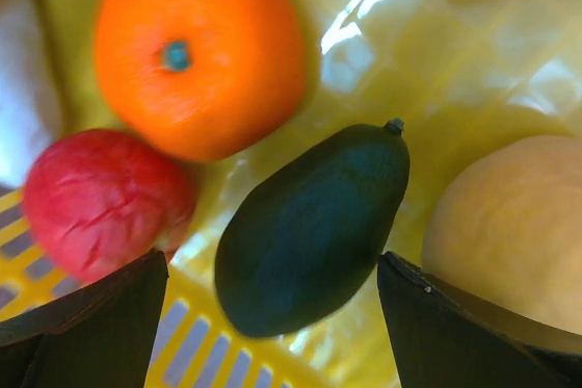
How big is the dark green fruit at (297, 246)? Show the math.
Physical size: about 8.4 cm
Endpoints: (219, 302), (408, 169)
Size in pixels = sqrt((408 - 219)^2 + (302 - 169)^2) = 231 px
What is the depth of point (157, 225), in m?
0.157
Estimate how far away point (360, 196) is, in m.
0.135
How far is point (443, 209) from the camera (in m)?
0.141
